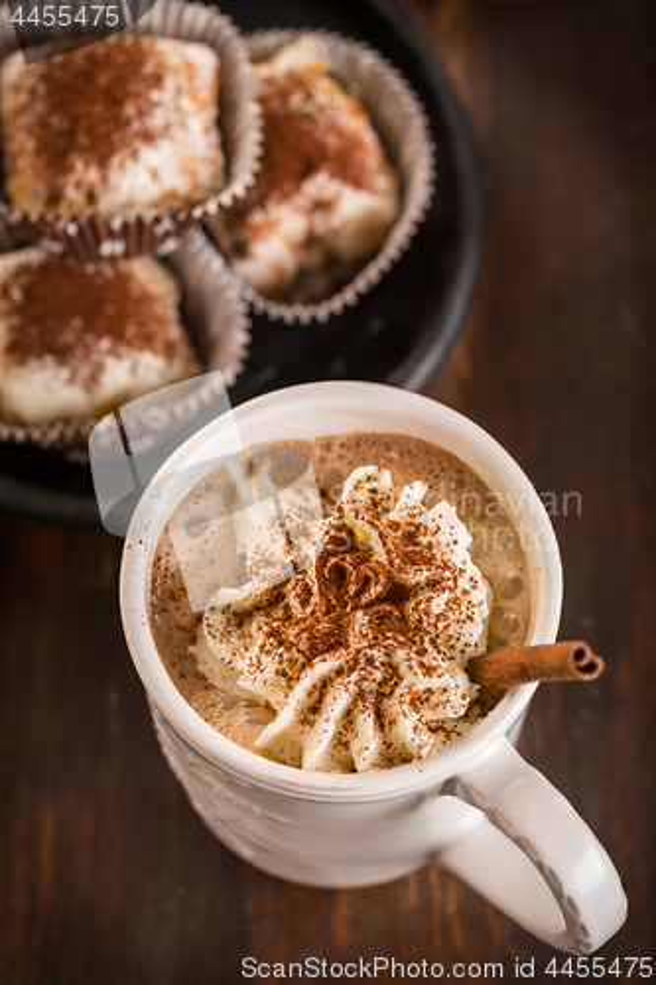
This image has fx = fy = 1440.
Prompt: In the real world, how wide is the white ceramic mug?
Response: Just about 3.0 in.

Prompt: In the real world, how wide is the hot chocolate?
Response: Just about 2.7 in.

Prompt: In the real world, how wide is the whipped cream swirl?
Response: Just about 2.2 in.

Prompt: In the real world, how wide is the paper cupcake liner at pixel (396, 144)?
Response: Just about 2.7 in.

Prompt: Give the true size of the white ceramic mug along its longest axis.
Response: 4.6 in, roughly.

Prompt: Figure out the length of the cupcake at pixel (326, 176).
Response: around 3.3 in

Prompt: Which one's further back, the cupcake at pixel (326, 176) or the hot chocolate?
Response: My answer is the cupcake.

